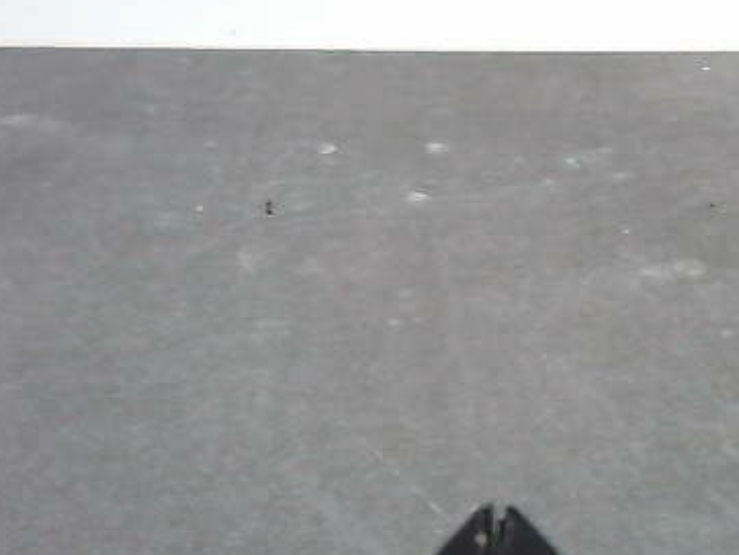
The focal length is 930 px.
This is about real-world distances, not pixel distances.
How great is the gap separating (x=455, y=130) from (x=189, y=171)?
162mm

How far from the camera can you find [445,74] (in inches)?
26.42

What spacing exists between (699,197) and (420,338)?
20.5cm

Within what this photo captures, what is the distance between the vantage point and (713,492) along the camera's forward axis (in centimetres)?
29.2

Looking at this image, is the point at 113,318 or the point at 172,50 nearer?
the point at 113,318

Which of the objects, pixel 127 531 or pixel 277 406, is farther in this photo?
pixel 277 406

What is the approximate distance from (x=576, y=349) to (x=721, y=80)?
0.378 metres

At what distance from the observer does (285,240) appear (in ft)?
1.490

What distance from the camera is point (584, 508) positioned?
11.33 inches

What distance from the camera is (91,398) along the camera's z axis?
35.0 centimetres

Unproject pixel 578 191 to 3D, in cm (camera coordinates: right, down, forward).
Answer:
(11.3, -4.7, 50.0)

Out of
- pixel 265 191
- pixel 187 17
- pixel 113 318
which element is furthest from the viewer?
pixel 187 17

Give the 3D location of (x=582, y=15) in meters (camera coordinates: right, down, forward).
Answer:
(0.161, -0.198, 0.707)

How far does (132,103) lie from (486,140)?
0.223m

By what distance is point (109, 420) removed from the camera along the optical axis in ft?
1.109

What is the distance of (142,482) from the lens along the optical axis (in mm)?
309

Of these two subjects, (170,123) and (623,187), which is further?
(170,123)

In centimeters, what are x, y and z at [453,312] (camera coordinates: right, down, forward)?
(3.5, 1.5, 39.5)

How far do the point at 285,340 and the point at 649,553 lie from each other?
17.1cm

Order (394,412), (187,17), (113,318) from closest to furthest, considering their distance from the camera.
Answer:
(394,412) → (113,318) → (187,17)

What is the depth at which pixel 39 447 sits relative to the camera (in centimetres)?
32.6

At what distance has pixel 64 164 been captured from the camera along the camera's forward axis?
0.535m

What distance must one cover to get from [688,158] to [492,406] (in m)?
0.272
